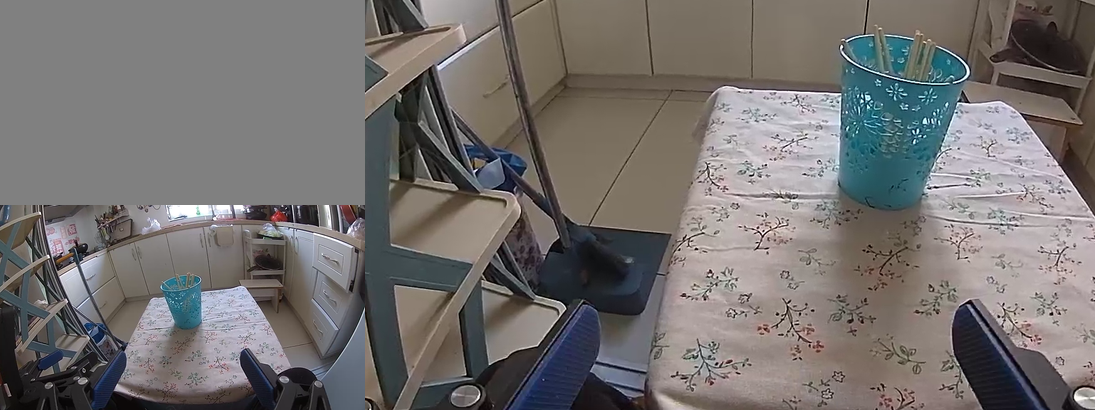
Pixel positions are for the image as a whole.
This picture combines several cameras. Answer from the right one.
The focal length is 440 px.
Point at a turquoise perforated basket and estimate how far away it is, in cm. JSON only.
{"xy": [894, 127], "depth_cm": 40.2}
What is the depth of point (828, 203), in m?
0.48
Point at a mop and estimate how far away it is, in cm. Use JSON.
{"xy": [532, 147], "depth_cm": 59.0}
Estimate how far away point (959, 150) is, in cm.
57.3
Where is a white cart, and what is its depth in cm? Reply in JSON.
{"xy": [1050, 75], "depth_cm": 111.4}
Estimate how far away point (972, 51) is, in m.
1.35
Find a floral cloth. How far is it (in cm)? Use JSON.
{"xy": [777, 288], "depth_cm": 37.9}
